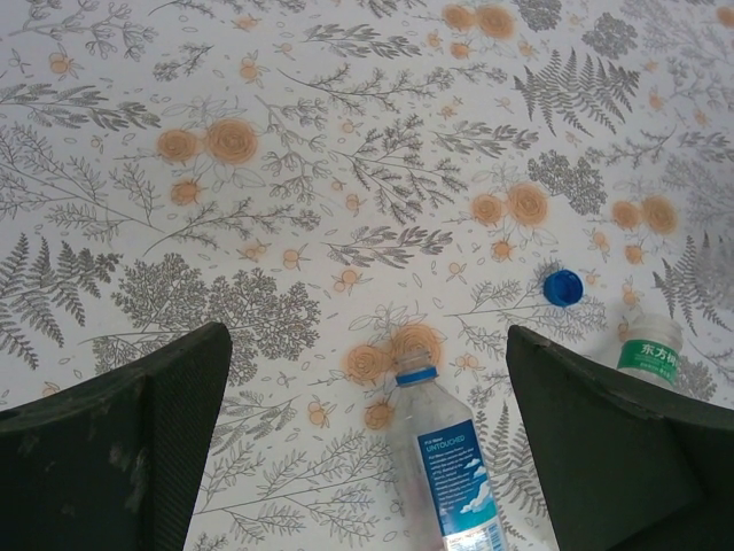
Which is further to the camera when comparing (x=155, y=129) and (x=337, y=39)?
(x=337, y=39)

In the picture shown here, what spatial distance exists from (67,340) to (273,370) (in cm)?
13.9

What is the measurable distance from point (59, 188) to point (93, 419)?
1.013ft

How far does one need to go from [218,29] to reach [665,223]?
0.45 m

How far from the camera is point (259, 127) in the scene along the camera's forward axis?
14.36 inches

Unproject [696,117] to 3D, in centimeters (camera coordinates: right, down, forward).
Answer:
(36.3, -17.2, 48.3)

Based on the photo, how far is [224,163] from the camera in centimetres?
35.1

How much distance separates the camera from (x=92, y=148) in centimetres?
33.1

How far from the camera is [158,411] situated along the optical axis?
10.1 cm

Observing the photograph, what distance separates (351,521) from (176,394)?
0.827 ft

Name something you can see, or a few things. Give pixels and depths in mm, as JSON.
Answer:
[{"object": "wider bottle", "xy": [650, 344], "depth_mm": 359}]

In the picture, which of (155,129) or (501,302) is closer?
(155,129)

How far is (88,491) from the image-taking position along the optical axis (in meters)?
0.08

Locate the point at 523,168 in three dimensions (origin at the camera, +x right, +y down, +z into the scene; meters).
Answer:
(0.149, -0.100, 0.415)

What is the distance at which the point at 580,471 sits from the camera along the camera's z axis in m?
0.10

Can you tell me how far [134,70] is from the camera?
13.85 inches

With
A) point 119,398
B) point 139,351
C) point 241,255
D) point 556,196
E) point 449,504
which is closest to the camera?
point 119,398

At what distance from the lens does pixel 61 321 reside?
0.988ft
